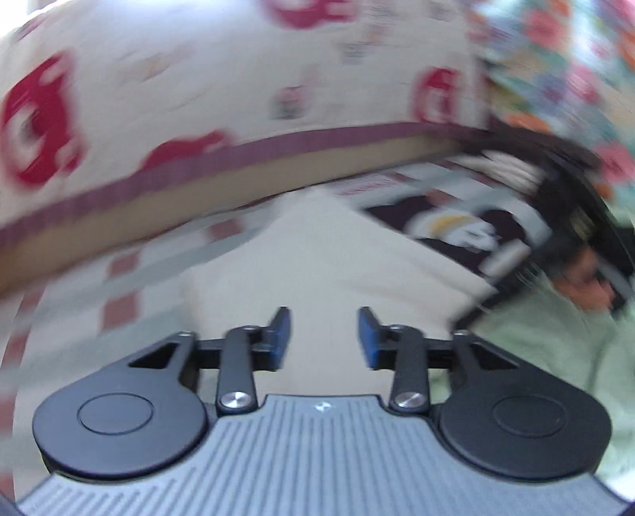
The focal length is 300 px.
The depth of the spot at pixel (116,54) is 342 mm.
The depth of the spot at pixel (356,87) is 599 mm.
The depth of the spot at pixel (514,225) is 479 mm.
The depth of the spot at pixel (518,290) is 207 mm.
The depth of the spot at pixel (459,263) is 400 mm.
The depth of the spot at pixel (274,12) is 446 mm.
